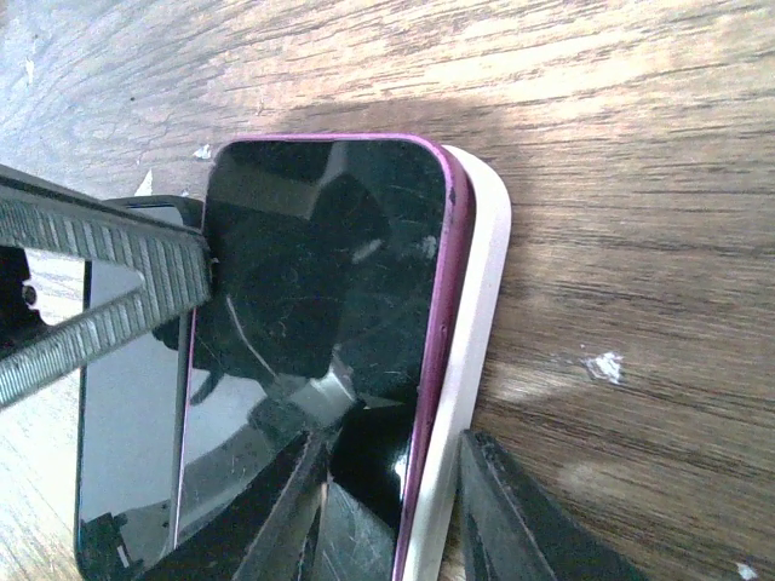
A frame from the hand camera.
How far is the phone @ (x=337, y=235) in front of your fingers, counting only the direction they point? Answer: about 0.019 m
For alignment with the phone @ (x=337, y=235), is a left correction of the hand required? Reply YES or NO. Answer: YES
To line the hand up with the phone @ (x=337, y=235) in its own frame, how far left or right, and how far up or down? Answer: 0.011 m to the left, then 0.041 m up
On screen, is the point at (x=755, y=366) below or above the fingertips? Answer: above
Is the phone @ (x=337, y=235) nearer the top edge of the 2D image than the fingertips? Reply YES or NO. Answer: YES
